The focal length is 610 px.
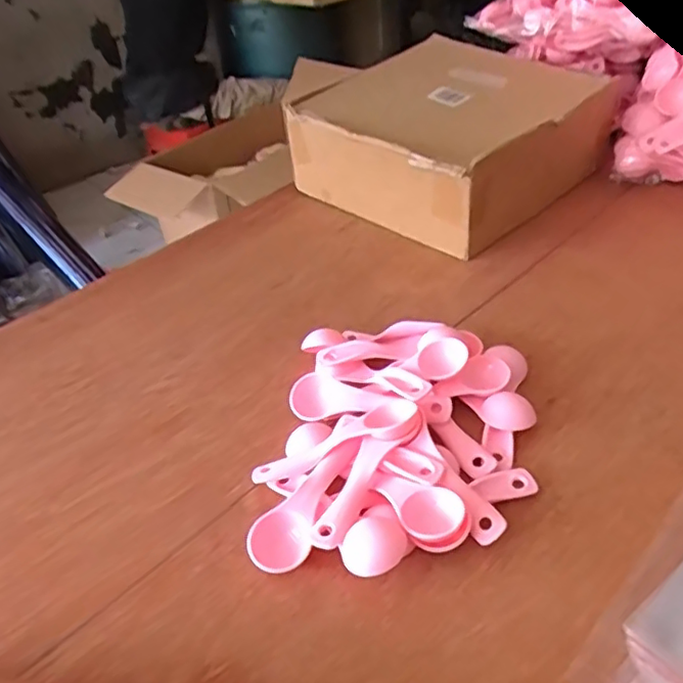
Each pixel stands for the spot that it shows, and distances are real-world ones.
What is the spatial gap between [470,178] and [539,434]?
0.240m

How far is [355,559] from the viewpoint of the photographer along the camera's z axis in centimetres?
32.8

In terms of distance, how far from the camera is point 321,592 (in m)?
0.343

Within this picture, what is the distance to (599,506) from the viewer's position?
1.202 feet

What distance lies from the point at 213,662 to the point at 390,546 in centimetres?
10.9

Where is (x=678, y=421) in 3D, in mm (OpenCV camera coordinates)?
(222, 53, 406)

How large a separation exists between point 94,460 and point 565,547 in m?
0.321

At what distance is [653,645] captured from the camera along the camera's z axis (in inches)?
11.62

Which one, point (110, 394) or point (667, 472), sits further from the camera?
point (110, 394)

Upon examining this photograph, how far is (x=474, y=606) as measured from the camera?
325mm

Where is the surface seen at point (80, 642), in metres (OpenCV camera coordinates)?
(-0.142, 0.164, 0.335)

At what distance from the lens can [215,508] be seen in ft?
1.287

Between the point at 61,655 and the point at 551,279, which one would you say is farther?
the point at 551,279

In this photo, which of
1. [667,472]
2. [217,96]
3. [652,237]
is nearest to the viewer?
[667,472]

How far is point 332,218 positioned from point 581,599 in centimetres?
47.7

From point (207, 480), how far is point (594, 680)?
0.831ft

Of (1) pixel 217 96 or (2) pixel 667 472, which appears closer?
(2) pixel 667 472

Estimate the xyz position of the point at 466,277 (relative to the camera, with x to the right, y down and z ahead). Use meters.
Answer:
(0.116, -0.059, 0.569)

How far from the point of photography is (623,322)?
1.627ft

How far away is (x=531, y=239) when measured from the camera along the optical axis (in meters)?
0.608

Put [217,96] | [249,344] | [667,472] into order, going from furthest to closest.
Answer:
[217,96] → [249,344] → [667,472]

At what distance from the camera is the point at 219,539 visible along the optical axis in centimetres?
37.4

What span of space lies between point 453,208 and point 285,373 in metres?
0.225
